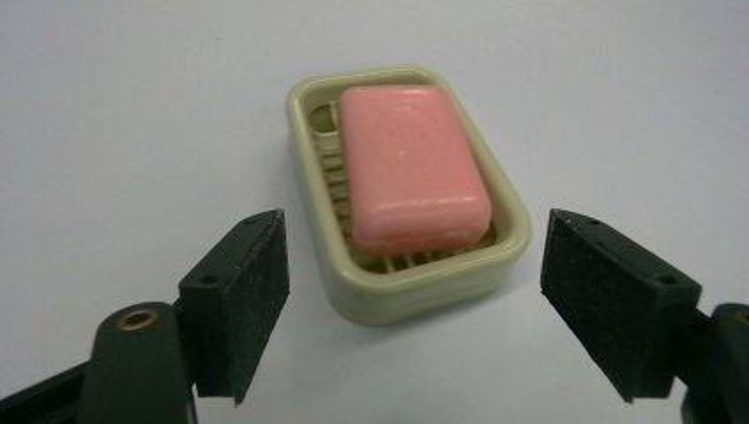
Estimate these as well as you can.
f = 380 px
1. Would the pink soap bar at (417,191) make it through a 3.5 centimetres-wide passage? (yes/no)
no
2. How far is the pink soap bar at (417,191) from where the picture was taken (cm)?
14.5
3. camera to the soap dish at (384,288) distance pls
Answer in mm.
135
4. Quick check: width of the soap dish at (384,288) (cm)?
8.5
